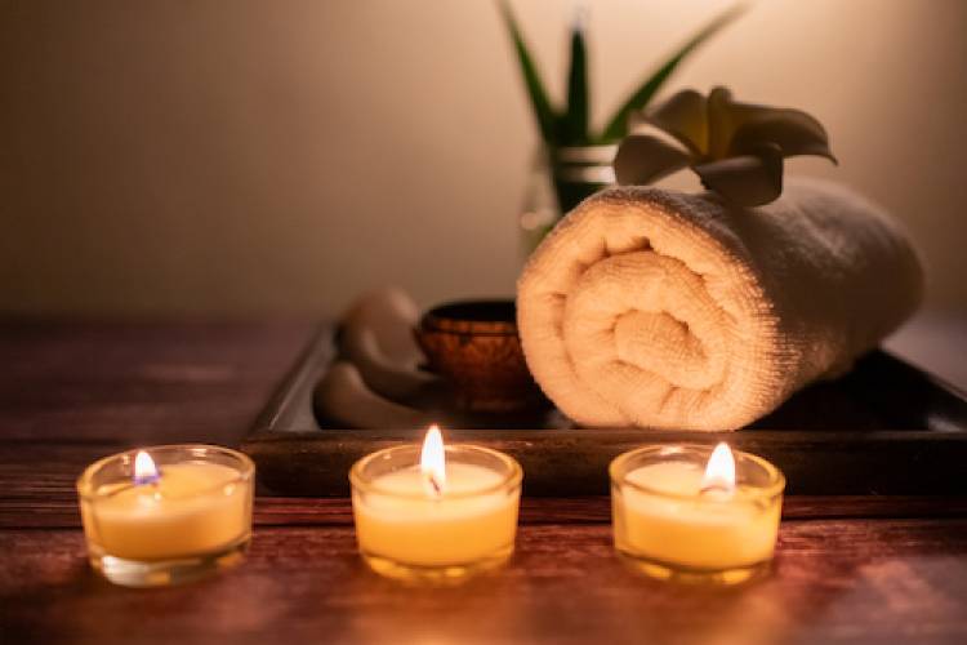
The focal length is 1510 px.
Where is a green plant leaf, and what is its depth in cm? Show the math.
Position in the image: (576, 92)
Opposite edges: (575, 143), (579, 21)
Size in pixels = √((579 − 575)² + (143 − 21)²) = 122 px
Actual size ≈ 6.6 cm
Depth = focal length × actual size ÷ size in pixels = 1510 × 6.6 ÷ 122 = 81.7 cm
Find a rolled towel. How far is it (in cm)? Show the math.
Position in the image: (707, 303)
Opposite edges: (521, 334), (919, 265)
Size in pixels = √((919 − 521)² + (334 − 265)²) = 404 px
Actual size ≈ 14.6 cm
Depth = focal length × actual size ÷ size in pixels = 1510 × 14.6 ÷ 404 = 54.6 cm
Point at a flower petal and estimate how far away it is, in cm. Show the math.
Position in the image: (783, 134)
Opposite edges: (735, 132), (828, 136)
Size in pixels = √((828 − 735)² + (136 − 132)²) = 93 px
Actual size ≈ 3.5 cm
Depth = focal length × actual size ÷ size in pixels = 1510 × 3.5 ÷ 93 = 56.8 cm
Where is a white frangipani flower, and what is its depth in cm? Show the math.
Position in the image: (722, 145)
Opposite edges: (619, 147), (828, 142)
Size in pixels = √((828 − 619)² + (147 − 142)²) = 209 px
Actual size ≈ 8.0 cm
Depth = focal length × actual size ÷ size in pixels = 1510 × 8.0 ÷ 209 = 57.8 cm
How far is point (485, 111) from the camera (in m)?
0.93
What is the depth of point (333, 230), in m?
0.95
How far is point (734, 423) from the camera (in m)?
0.54
